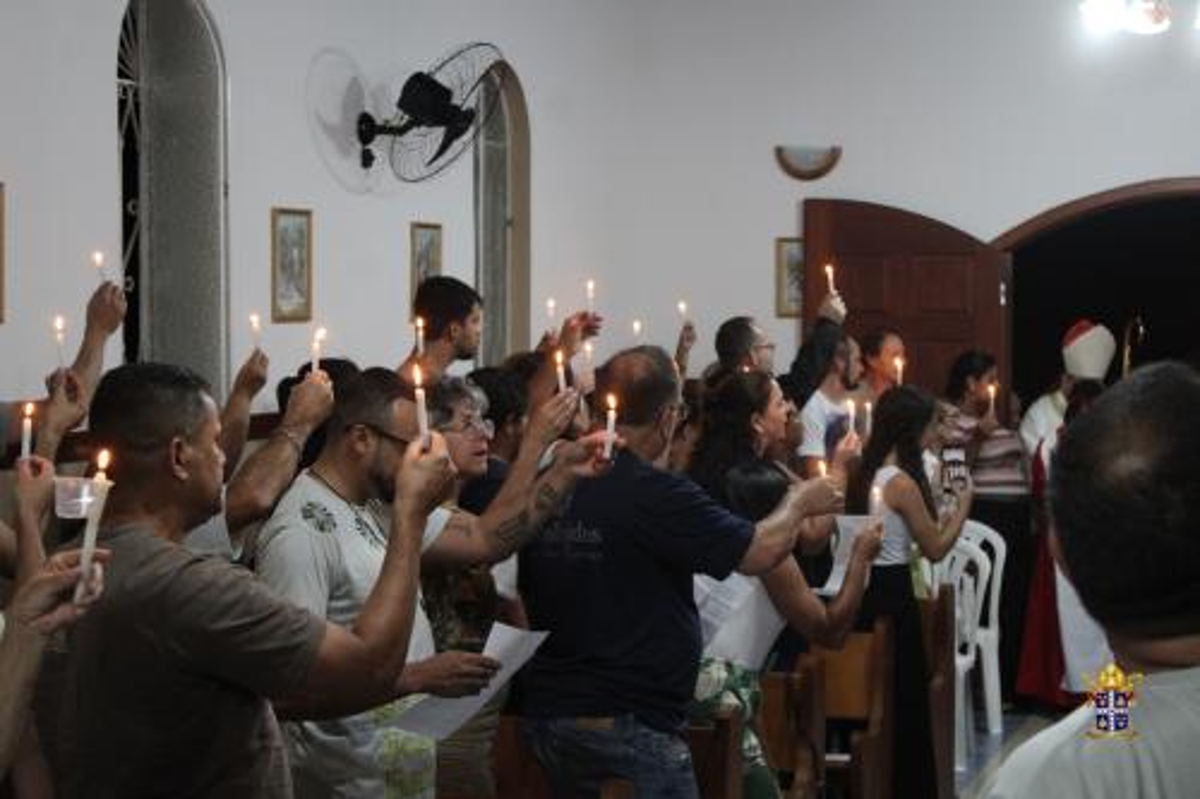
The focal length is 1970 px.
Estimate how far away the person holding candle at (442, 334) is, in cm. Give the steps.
Edge pixels: (433, 275), (433, 381)
Actual span ≈ 35.2 cm
Apparent span = 381 - 275 = 106 px
Distance = focal length × actual span / apparent span = 1970 × 35.2 / 106 = 654.2 cm
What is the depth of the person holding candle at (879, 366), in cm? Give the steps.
Edge pixels: (879, 329), (874, 402)
Actual span ≈ 36.0 cm
Apparent span = √((879 - 874)² + (402 - 329)²) = 73 px
Distance = focal length × actual span / apparent span = 1970 × 36.0 / 73 = 971.5 cm
